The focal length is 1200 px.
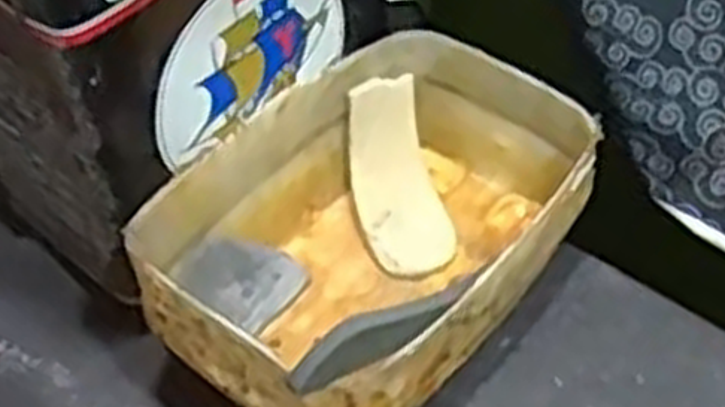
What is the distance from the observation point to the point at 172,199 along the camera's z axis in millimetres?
478

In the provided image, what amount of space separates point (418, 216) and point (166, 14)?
0.155 metres

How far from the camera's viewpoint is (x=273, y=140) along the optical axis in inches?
20.19

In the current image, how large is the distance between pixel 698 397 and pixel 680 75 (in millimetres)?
175

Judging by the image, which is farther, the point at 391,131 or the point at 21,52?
the point at 391,131

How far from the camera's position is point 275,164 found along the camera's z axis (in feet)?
1.715

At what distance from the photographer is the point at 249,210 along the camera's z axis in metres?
0.523

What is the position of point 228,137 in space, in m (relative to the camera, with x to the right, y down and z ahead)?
(-0.054, -0.027, 0.493)

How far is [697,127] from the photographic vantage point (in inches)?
23.02

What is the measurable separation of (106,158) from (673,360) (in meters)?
0.243

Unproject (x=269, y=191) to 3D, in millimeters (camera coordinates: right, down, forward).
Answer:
(-40, -5, 529)

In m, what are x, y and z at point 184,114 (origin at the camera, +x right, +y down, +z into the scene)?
(-0.068, -0.035, 0.473)

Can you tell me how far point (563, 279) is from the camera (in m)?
0.522

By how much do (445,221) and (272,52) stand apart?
0.359 ft

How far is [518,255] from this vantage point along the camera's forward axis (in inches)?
18.09

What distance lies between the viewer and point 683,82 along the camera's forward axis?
1.902 ft

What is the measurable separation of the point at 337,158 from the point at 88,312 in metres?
0.132

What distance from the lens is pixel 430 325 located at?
42.5 cm

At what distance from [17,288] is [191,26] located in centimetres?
18.9
